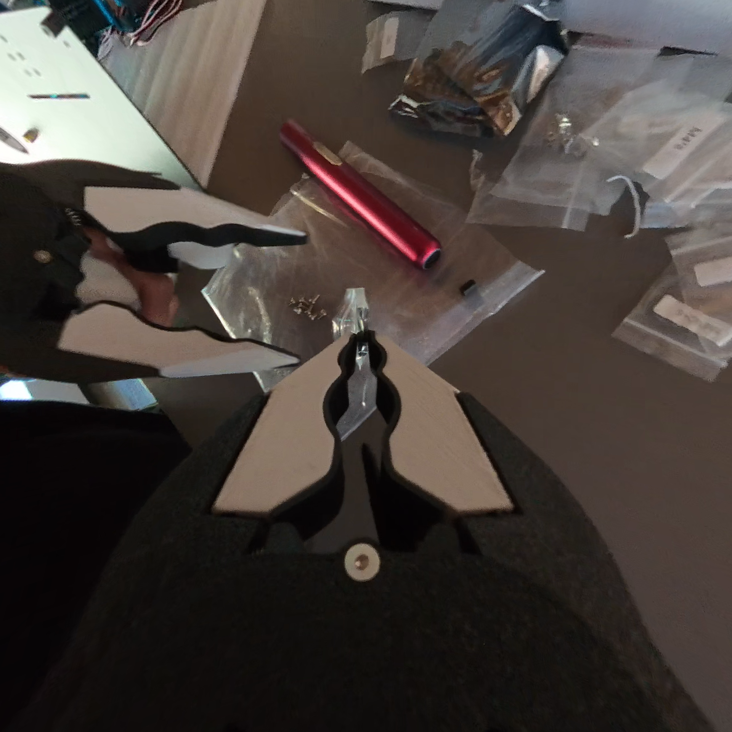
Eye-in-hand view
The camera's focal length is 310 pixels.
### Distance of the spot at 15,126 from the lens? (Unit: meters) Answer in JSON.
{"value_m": 0.252}

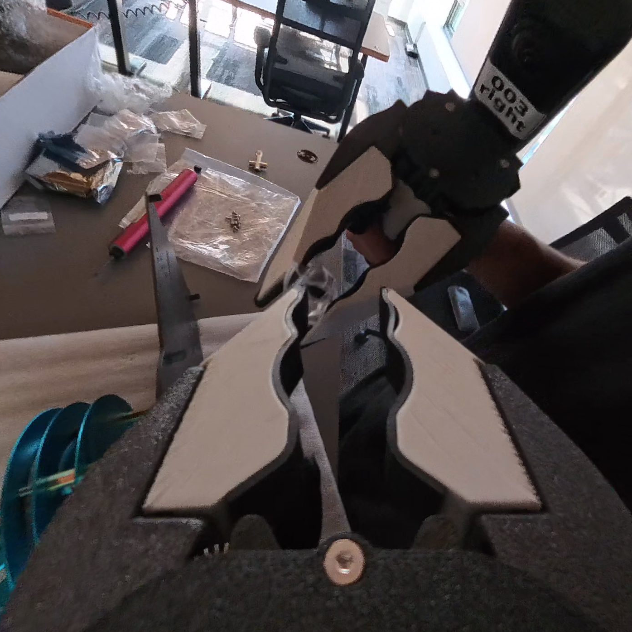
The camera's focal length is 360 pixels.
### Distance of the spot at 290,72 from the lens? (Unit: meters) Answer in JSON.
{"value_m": 2.071}

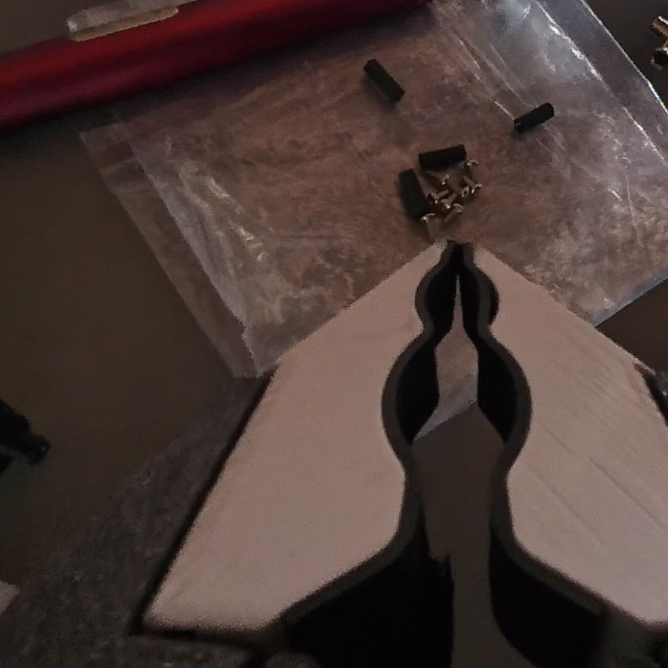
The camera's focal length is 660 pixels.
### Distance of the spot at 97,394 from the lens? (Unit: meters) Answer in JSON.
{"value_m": 0.184}

